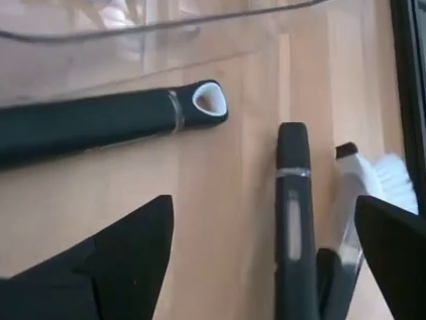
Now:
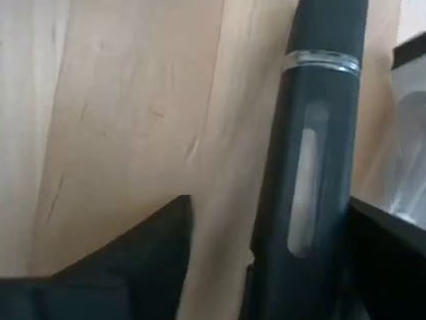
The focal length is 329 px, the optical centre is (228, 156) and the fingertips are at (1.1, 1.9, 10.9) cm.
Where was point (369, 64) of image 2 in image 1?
[322, 158]
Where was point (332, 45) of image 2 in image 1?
[294, 166]
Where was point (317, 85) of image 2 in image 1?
[289, 184]
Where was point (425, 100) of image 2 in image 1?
[353, 177]
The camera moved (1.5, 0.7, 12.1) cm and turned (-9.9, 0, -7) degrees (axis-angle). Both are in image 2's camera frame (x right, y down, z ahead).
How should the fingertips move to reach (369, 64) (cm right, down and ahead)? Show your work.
Same point in image 1: (322, 158)
Lens distortion: small
Corrected for the turn = (322, 158) rotated by (9.9, 0, 7) degrees = (326, 112)
Disparity in y = 112 − 64 = 48 px
Pixels from centre = 112 − 156 = -44 px
Depth = (focal length × move down − pixels from centre × move ahead) ÷ disparity = (329 × 0.7 − (-44) × 12.1) ÷ 48 = (230.3 − (-532.4)) ÷ 48 = 762.7 ÷ 48 = 15.9 cm
Right of the camera = (x − centre x) × depth ÷ focal length = (369 − 228) × 15.9 ÷ 329 = 6.8 cm
Down from the camera = (y − centre y) × depth ÷ focal length = (64 − 156) × 15.9 ÷ 329 = -4.4 cm
From the fingertips = (right, down, depth) − fingertips = (6.8, -4.4, 15.9) − (1.1, 1.9, 10.9) = (5.7, -6.3, 5.0) cm
Between the fingers? no
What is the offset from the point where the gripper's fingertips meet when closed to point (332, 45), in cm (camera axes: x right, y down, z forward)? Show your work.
Same point in image 1: (294, 166)
Lens distortion: small
Corrected for the turn = (294, 166) rotated by (9.9, 0, 7) degrees = (296, 117)
Disparity in y = 117 − 45 = 72 px
Pixels from centre = 117 − 156 = -39 px
Depth = (focal length × move down − pixels from centre × move ahead) ÷ disparity = (329 × 0.7 − (-39) × 12.1) ÷ 72 = (230.3 − (-471.9)) ÷ 72 = 702.2 ÷ 72 = 9.8 cm
Right of the camera = (x − centre x) × depth ÷ focal length = (332 − 228) × 9.8 ÷ 329 = 3.1 cm
Down from the camera = (y − centre y) × depth ÷ focal length = (45 − 156) × 9.8 ÷ 329 = -3.3 cm
From the fingertips = (right, down, depth) − fingertips = (3.1, -3.3, 9.8) − (1.1, 1.9, 10.9) = (2.0, -5.2, -1.1) cm
Between the fingers? no
